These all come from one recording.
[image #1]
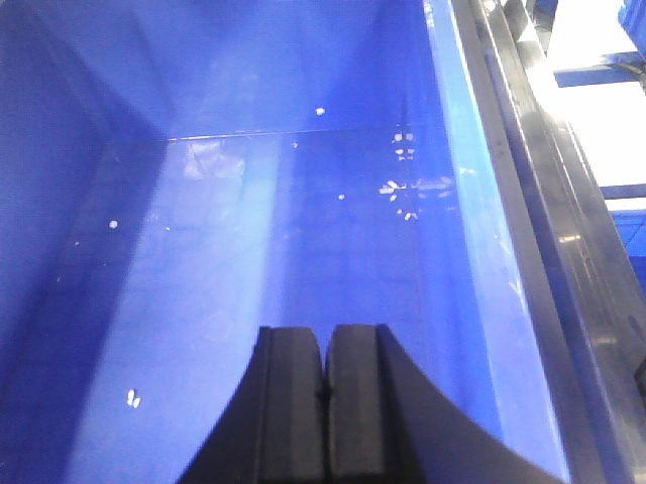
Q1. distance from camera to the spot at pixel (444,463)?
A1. 68mm

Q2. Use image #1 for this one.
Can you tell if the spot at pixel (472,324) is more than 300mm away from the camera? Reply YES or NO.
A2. NO

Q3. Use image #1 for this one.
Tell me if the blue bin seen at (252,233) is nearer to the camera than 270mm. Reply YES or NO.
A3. NO

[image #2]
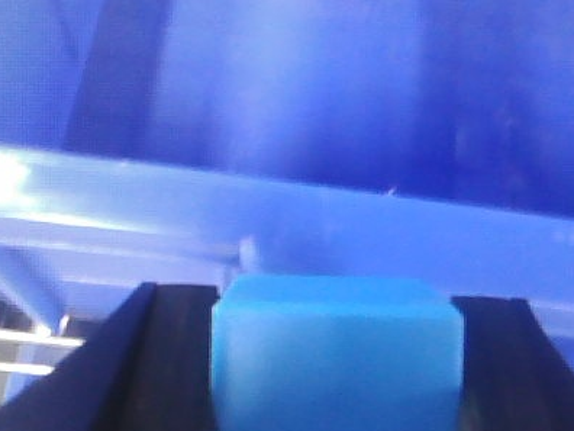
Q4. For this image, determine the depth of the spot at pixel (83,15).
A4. 351mm

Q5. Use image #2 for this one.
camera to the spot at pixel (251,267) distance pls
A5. 156mm

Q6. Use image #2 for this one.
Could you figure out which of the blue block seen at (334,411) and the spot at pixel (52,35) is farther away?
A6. the spot at pixel (52,35)

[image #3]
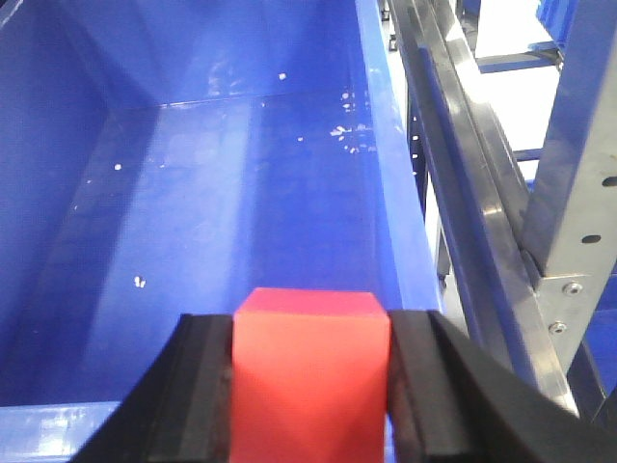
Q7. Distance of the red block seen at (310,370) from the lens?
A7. 99mm

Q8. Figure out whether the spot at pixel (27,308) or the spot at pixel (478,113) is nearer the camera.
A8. the spot at pixel (27,308)

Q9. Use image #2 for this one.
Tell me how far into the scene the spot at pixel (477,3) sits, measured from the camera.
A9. 403mm

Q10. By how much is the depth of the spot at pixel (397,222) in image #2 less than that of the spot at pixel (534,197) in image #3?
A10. 182mm

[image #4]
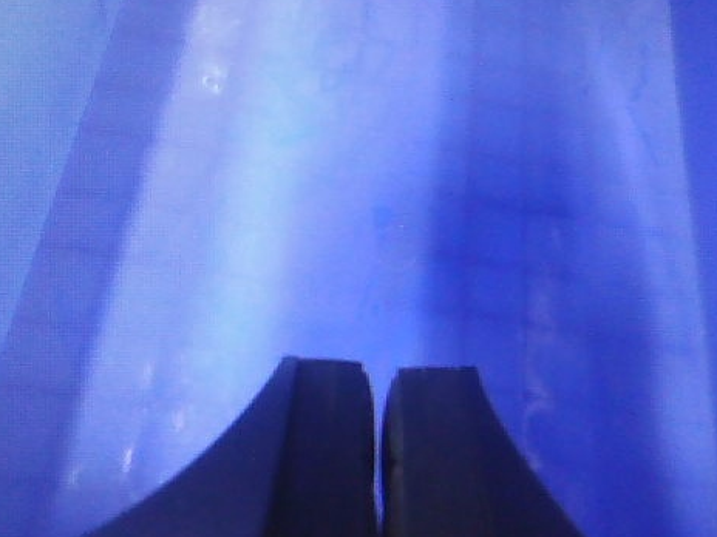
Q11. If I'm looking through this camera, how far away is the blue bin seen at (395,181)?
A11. 375mm

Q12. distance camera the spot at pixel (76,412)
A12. 303mm

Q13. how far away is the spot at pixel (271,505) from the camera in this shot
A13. 75mm

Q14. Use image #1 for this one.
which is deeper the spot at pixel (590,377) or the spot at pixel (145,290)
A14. the spot at pixel (145,290)

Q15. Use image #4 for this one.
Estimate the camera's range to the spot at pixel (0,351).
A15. 308mm

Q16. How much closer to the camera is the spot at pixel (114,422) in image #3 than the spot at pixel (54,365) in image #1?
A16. 295mm

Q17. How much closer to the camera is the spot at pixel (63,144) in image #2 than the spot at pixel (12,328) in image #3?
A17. 61mm

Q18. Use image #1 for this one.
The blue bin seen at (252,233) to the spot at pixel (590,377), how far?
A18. 268mm

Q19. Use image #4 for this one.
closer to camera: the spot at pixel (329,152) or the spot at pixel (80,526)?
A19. the spot at pixel (80,526)

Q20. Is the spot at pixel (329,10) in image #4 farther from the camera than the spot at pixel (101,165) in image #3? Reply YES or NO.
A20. NO

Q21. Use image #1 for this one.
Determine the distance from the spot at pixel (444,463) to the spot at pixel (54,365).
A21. 377mm

